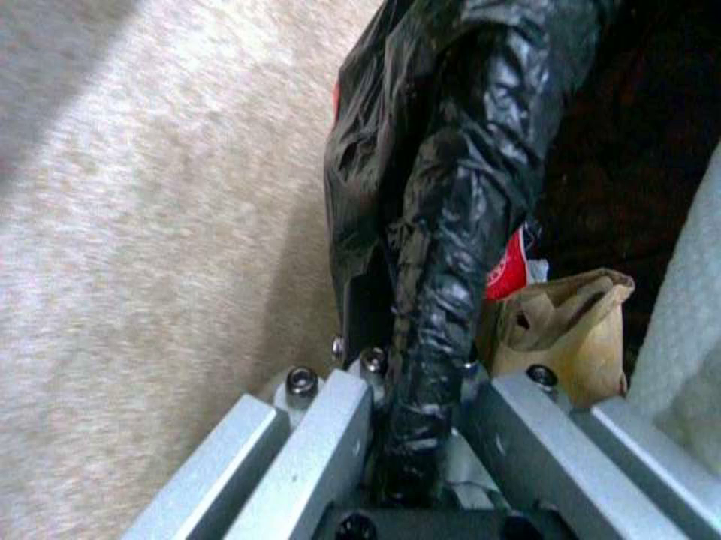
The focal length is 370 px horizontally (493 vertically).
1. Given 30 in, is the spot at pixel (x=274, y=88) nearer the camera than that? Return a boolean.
True
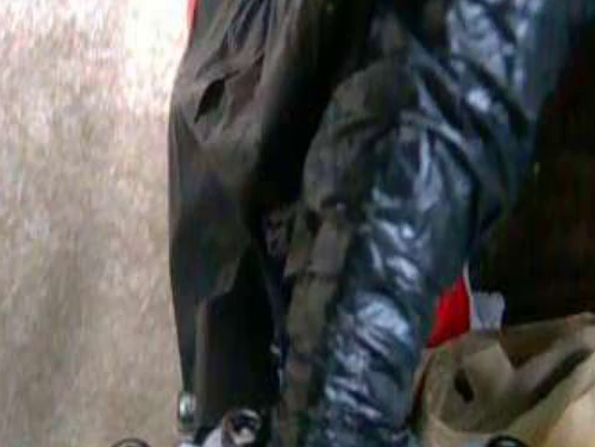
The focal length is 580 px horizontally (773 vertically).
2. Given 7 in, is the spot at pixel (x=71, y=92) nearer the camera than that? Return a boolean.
False
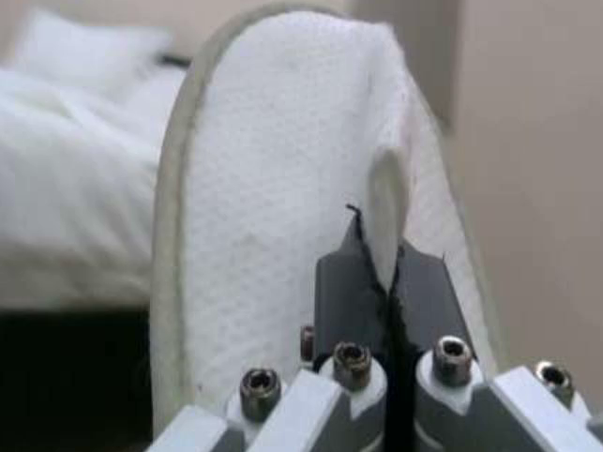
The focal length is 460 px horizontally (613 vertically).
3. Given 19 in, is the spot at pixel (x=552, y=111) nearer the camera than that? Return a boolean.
False
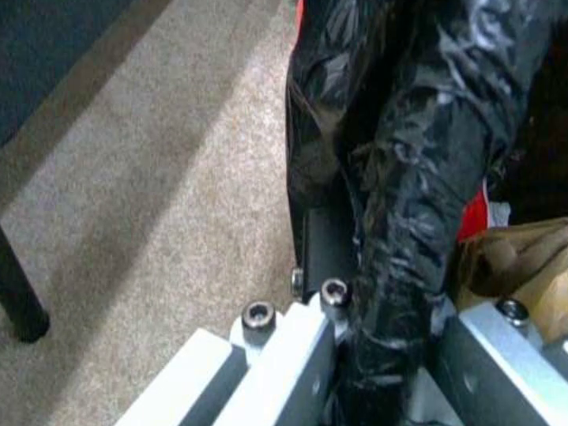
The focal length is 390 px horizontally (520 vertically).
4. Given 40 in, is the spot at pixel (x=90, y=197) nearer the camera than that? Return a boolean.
True
